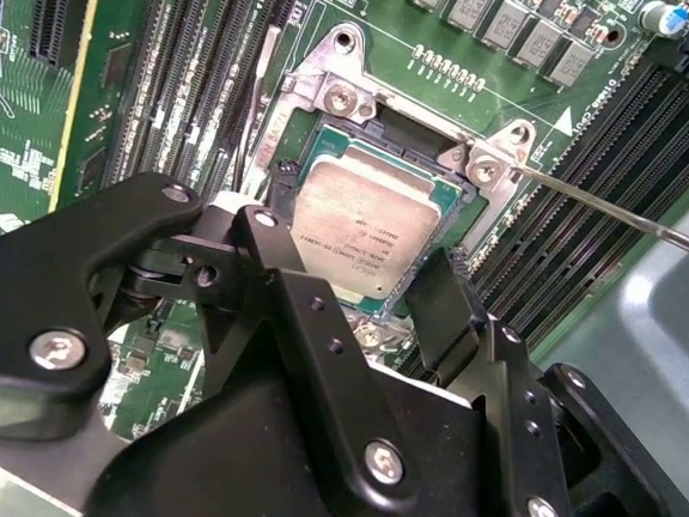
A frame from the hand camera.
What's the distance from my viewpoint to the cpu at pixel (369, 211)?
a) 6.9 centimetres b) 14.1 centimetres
b)
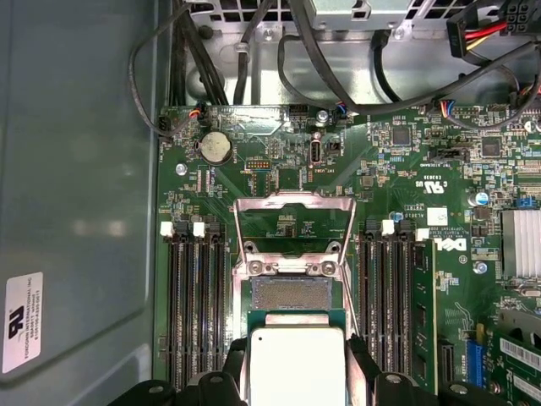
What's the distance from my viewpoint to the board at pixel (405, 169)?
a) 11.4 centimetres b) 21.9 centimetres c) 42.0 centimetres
b)
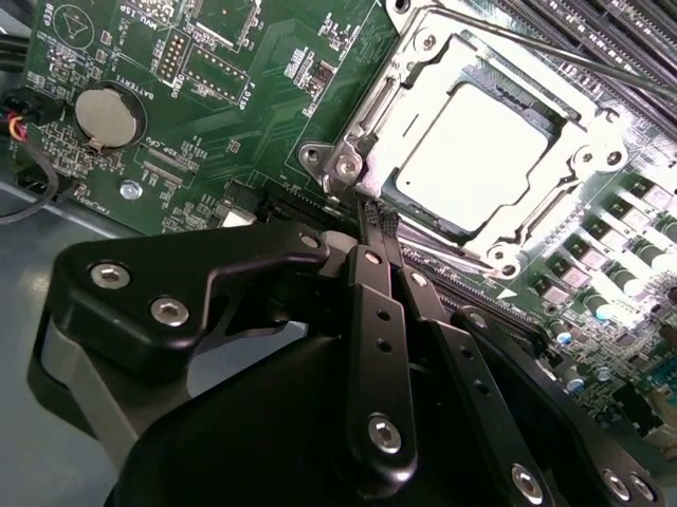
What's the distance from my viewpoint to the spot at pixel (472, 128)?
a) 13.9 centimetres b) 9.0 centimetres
a)
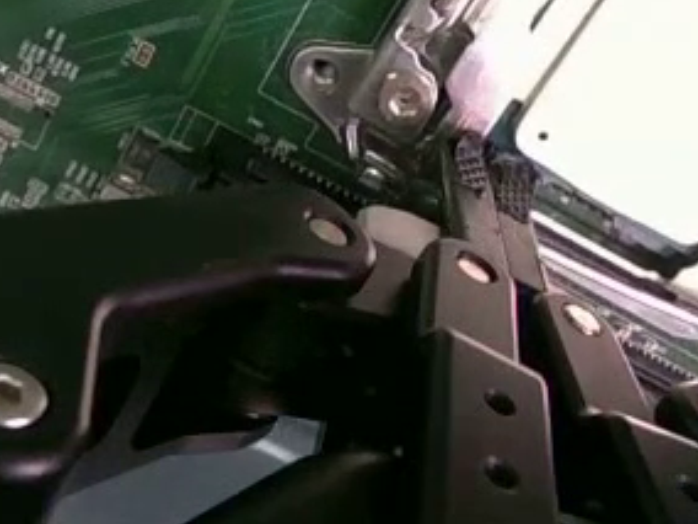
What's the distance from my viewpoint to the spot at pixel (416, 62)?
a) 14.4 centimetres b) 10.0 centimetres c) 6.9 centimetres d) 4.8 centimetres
a)
